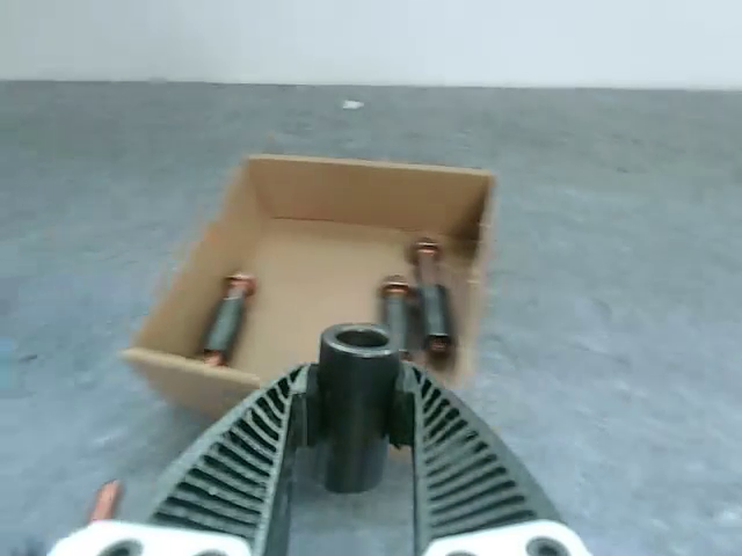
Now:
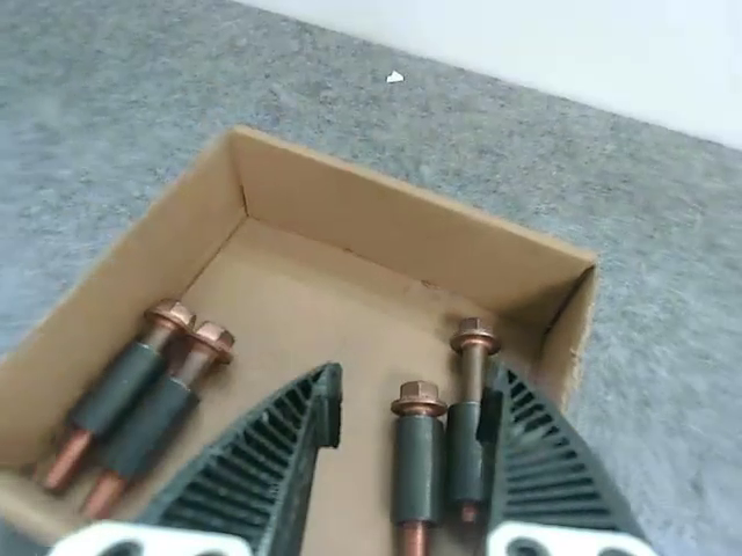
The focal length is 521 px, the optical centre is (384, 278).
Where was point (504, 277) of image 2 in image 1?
[438, 205]
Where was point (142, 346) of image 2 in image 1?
[228, 299]
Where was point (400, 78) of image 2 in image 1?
[357, 103]
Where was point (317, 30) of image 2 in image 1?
[289, 87]
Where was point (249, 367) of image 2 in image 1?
[293, 300]
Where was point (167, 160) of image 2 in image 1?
[210, 197]
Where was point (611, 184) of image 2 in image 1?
[513, 135]
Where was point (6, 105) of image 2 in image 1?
[94, 191]
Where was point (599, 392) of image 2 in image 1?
[518, 262]
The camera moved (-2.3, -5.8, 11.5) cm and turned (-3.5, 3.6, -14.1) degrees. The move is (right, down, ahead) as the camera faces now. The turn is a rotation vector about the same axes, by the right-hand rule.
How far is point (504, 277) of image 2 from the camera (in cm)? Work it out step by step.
In image 1: (438, 205)
Lens distortion: small
Corrected for the turn = (438, 205) rotated by (3.5, -3.6, 14.1) degrees = (426, 185)
Shift in y = 185 - 277 = -92 px
Pixels from centre = 185 - 278 = -93 px
Depth = (focal length * move down - pixels from centre * move ahead) / shift = (521 * (-5.8) - (-93) * 11.5) / (-92) = (-3021.8 - (-1069.5)) / (-92) = -1952.3 / (-92) = 21.2 cm
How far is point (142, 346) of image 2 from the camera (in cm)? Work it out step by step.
In image 1: (228, 299)
Lens distortion: small
Corrected for the turn = (228, 299) rotated by (3.5, -3.6, 14.1) degrees = (195, 224)
Shift in y = 224 - 346 = -122 px
Pixels from centre = 224 - 278 = -54 px
Depth = (focal length * move down - pixels from centre * move ahead) / shift = (521 * (-5.8) - (-54) * 11.5) / (-122) = (-3021.8 - (-621)) / (-122) = -2400.8 / (-122) = 19.7 cm
